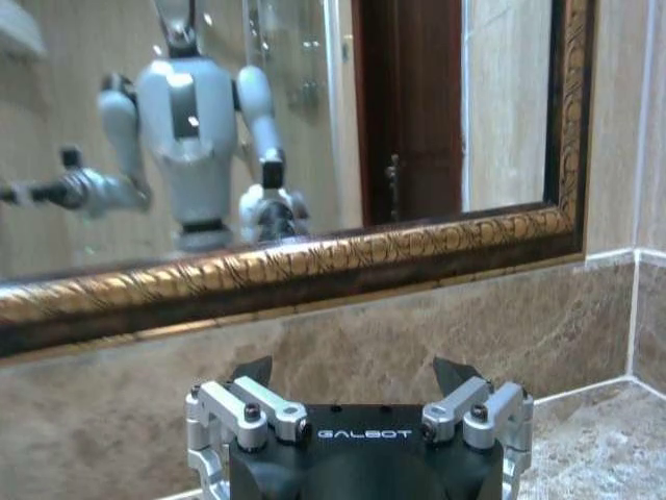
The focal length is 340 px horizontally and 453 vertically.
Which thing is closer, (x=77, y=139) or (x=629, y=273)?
(x=629, y=273)

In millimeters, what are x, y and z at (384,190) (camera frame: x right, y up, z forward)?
(148, 155, 1043)

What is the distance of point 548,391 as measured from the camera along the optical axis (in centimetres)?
40.4

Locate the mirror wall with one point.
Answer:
(313,259)

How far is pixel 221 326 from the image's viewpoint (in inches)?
11.92

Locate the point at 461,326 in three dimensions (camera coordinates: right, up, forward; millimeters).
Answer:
(135, -56, 367)

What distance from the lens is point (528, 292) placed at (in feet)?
1.244

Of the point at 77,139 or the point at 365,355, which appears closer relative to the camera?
the point at 365,355

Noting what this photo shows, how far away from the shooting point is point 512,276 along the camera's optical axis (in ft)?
1.231

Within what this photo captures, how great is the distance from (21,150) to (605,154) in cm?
203.3

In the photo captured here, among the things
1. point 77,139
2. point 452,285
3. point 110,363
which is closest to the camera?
point 110,363

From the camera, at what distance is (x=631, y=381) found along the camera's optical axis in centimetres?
41.7

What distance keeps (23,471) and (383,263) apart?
13.44 inches

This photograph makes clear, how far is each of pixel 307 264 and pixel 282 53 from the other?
1700 millimetres

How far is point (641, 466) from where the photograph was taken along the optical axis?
320mm

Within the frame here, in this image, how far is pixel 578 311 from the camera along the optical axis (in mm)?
395

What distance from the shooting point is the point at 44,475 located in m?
0.291

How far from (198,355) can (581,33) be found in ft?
1.440
